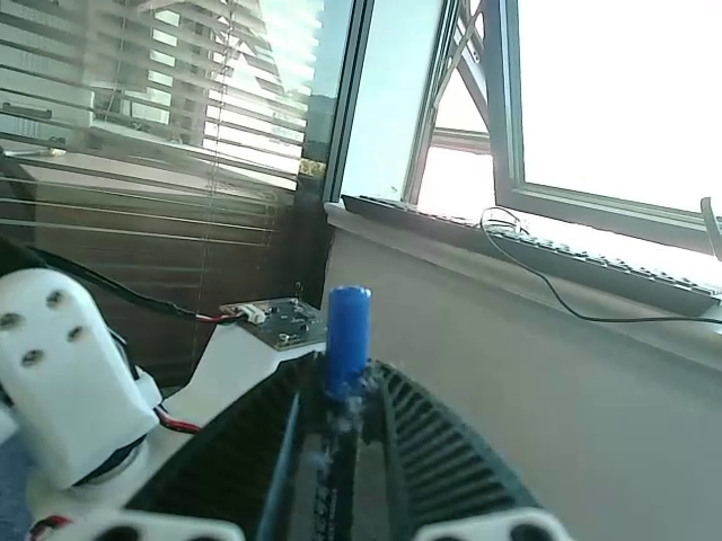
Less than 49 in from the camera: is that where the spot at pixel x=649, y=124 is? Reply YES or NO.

YES

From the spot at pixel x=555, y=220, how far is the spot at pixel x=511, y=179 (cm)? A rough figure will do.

Roughly 9 cm in a straight line.

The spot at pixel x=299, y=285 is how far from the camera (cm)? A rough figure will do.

About 80 cm.

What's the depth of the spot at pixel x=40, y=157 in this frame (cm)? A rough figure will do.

The depth is 55 cm.

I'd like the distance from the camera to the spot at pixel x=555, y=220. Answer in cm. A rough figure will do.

Approximately 79 cm.

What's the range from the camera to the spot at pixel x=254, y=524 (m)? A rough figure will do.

About 0.08 m from the camera.

